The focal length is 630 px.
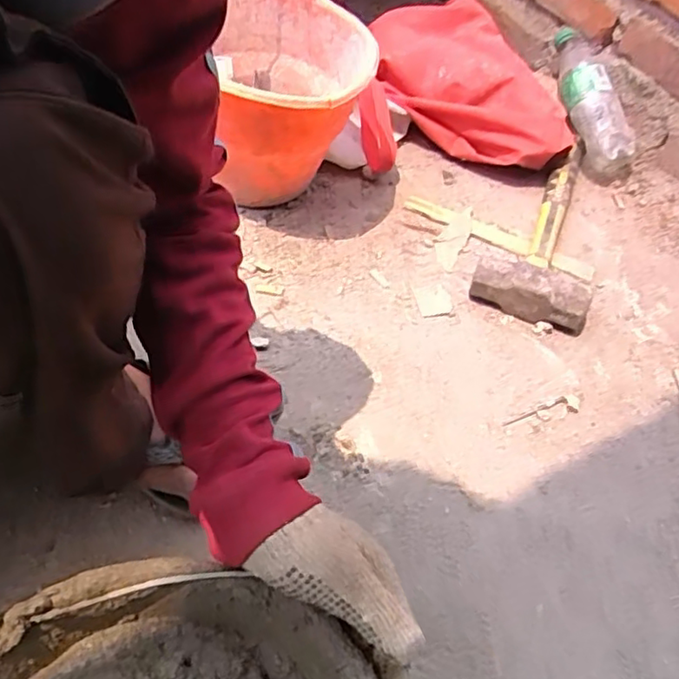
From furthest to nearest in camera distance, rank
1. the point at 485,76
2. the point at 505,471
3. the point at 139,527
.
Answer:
the point at 485,76 → the point at 505,471 → the point at 139,527

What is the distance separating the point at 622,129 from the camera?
0.787 metres

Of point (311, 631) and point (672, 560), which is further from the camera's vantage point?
point (672, 560)

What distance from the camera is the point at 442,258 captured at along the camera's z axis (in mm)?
734

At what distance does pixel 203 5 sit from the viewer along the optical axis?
0.281 metres

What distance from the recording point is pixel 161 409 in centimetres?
37.1

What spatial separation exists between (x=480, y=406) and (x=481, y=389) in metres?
0.022

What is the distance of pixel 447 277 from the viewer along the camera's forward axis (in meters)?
0.718

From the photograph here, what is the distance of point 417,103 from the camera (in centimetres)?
84.3

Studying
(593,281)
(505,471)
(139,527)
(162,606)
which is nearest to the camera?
(162,606)

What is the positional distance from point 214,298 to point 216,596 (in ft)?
0.552

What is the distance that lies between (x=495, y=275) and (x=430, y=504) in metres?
0.257

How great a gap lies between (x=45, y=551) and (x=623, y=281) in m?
0.651

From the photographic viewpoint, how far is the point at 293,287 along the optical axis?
697 mm

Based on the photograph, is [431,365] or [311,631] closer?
[311,631]

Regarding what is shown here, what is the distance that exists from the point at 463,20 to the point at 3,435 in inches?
29.58

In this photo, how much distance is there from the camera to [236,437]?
1.130 feet

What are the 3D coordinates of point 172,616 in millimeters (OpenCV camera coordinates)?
(-96, 158, 358)

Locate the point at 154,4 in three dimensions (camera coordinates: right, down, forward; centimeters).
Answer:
(-7.7, -13.9, 25.9)

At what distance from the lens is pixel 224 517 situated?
335mm

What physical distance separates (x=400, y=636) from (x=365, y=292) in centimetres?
43.1

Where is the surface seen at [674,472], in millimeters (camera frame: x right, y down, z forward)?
(314, 125, 588)

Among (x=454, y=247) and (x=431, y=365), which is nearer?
(x=431, y=365)
